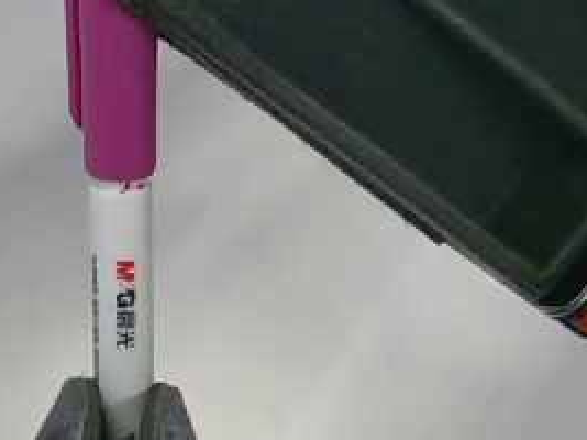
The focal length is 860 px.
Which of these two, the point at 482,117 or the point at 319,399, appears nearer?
the point at 482,117

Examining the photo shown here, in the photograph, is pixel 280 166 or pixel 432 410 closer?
pixel 432 410

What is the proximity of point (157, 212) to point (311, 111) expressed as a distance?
1.172 feet

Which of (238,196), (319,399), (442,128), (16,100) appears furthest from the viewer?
(238,196)

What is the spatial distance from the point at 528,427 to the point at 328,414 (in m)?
0.131

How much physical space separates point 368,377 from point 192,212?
130mm

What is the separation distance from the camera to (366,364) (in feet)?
1.524

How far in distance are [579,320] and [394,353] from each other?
0.348 meters

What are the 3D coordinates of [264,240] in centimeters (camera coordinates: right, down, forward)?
(-1.7, 1.2, 48.9)

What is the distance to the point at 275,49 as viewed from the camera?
0.121m

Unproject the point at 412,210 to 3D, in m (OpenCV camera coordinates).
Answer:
(0.017, -0.001, 0.130)

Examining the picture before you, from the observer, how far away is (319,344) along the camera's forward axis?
0.458 metres

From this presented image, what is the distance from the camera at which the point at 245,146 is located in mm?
534

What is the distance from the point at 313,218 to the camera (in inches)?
20.48

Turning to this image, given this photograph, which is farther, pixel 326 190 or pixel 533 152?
pixel 326 190

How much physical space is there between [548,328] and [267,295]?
201mm

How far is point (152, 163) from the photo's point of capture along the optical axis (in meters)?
0.130

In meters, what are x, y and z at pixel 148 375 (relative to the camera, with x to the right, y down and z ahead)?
(-0.024, 0.025, 0.138)

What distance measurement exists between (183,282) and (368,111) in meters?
0.322

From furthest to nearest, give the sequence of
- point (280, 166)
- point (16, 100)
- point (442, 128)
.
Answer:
point (280, 166) → point (16, 100) → point (442, 128)

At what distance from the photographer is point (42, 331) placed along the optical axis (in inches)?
14.90

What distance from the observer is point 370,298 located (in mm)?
499

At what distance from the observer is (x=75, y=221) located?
43.0 cm
